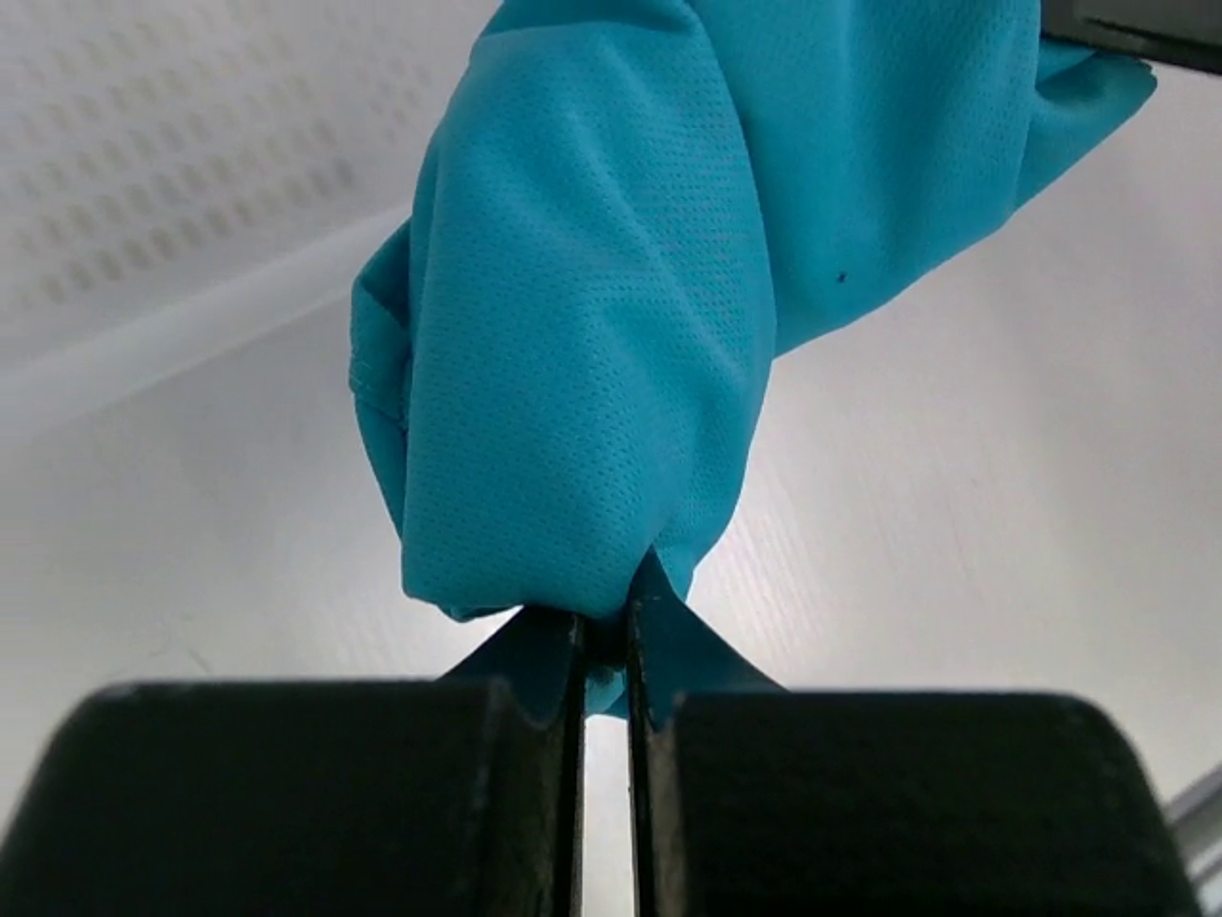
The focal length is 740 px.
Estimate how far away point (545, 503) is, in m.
0.104
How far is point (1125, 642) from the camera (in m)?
0.413
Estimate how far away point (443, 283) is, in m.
0.110
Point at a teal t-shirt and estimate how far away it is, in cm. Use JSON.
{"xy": [592, 323], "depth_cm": 10.9}
